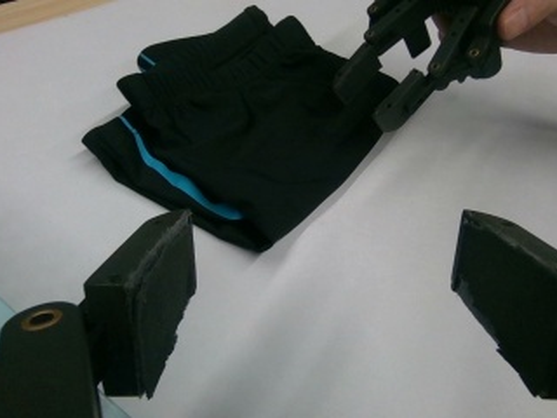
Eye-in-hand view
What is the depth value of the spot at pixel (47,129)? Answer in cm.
28 cm.

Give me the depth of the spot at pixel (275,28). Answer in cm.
33 cm.

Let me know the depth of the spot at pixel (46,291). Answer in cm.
20 cm.

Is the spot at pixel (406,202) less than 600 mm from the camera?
Yes.

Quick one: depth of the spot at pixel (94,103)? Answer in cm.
30 cm.

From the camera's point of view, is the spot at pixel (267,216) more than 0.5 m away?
No.

